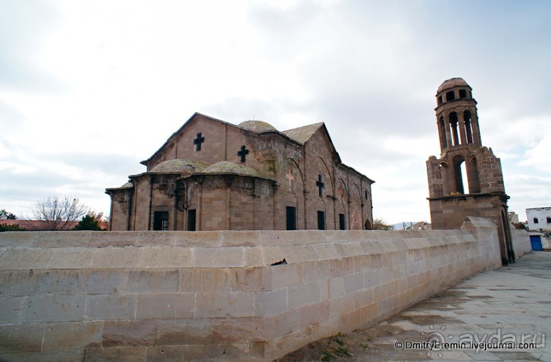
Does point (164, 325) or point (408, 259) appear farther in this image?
point (408, 259)

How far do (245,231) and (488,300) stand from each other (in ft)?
23.1

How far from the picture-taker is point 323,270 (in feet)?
15.3

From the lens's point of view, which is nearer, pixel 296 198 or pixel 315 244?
pixel 315 244

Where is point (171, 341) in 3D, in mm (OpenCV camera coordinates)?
(-1379, 2114, 3646)

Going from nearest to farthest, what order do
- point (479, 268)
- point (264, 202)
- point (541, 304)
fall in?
1. point (541, 304)
2. point (479, 268)
3. point (264, 202)

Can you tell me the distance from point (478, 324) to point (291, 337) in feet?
12.8

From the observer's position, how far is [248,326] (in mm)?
3740

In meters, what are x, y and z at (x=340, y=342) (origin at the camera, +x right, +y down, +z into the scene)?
(1.05, 2.61, 4.46)

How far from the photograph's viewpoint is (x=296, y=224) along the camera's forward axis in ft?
58.0

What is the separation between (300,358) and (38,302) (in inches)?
142

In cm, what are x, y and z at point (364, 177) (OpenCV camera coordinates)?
(1044, -44, 3247)

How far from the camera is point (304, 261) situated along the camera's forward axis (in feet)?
14.4

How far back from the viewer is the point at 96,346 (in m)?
3.59

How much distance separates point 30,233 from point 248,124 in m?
16.9

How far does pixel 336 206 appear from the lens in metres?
24.3

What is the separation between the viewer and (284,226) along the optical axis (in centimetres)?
1634

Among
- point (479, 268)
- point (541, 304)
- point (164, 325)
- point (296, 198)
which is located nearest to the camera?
point (164, 325)

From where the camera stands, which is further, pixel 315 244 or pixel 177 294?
pixel 315 244

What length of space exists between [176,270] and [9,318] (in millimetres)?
2150

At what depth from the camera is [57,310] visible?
3641 mm

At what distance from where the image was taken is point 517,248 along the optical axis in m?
20.5

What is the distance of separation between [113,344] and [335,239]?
3.80 metres
